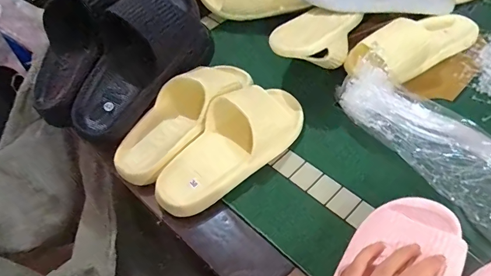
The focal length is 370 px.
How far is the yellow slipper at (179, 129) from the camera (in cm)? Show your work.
Edges: (234, 66), (122, 178)
Real size across the line of sight ≈ 22.7 cm
Size in the image = √((234 - 122)² + (178 - 66)²) = 158 px
Distance = focal length × real size / size in the image = 370 × 22.7 / 158 = 53.2 cm
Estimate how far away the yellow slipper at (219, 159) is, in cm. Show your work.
Edges: (156, 200), (295, 97)
Real size across the line of sight ≈ 23.2 cm
Size in the image = √((295 - 156)² + (200 - 97)²) = 173 px
Distance = focal length × real size / size in the image = 370 × 23.2 / 173 = 49.6 cm
